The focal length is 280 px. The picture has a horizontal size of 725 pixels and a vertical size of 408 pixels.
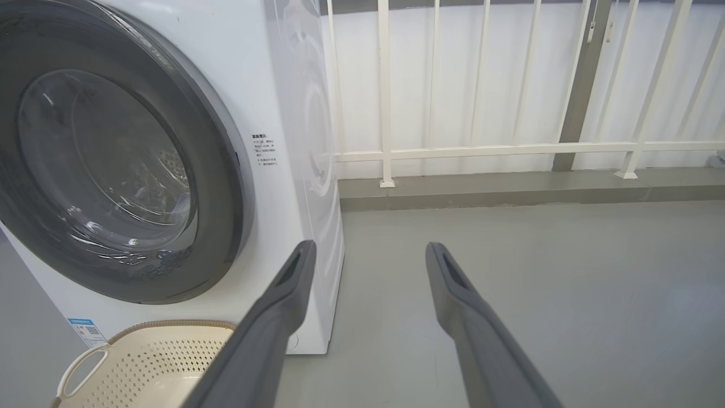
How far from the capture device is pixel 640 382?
19.83 inches

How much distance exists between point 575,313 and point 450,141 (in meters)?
0.838

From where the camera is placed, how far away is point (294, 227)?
463 mm

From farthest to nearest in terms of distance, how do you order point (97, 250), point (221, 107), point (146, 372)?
point (146, 372) → point (97, 250) → point (221, 107)

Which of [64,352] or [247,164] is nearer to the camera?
[247,164]

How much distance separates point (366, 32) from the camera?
1099 millimetres

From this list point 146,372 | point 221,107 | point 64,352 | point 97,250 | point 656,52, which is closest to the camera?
point 221,107

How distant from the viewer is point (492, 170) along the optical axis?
138.7cm

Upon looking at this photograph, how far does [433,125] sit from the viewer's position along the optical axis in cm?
123.3

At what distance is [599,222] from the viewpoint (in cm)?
107.8

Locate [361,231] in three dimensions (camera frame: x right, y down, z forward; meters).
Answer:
(-0.012, 0.110, 1.140)

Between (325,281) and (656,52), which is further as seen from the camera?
(656,52)

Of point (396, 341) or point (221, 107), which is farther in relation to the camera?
point (396, 341)

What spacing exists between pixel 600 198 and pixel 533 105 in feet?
1.696

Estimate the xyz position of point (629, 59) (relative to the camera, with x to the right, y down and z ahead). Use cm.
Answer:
(109.1, -60.3, 108.3)

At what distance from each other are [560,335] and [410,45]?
112.2 cm

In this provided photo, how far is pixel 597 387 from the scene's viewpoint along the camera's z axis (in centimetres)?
50.8

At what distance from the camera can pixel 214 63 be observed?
36.2cm

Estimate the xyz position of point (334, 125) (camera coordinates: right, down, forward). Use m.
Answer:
(-0.136, -0.358, 1.237)

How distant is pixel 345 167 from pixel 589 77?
3.665 ft

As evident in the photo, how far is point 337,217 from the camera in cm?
80.9

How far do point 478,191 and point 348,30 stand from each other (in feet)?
2.896

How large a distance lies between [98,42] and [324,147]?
0.417 metres
